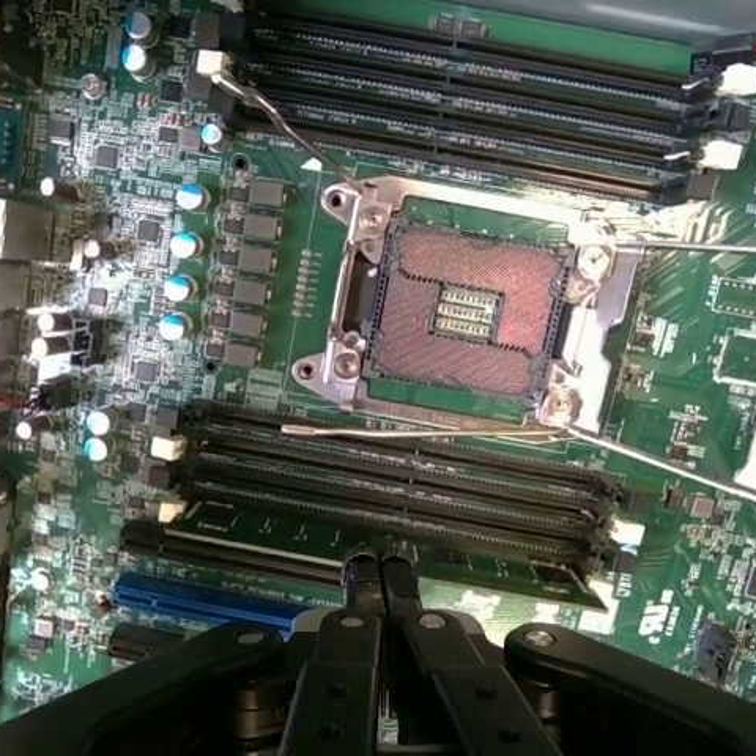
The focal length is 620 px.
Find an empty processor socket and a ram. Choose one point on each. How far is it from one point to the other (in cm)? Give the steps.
Empty processor socket: at (468, 306), depth: about 20.0 cm
Ram: at (507, 572), depth: about 19.5 cm
Gap in the image plane: about 8.5 cm
Depth gap = 20.0 - 19.5 = 0.5 cm
Straight-line distance = sqrt(gap in the image plane^2 + depth gap^2) = sqrt(8.5^2 + 0.5^2) = 8.5 cm
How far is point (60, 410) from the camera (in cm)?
20.8
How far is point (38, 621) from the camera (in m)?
0.226
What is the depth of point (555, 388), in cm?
20.0
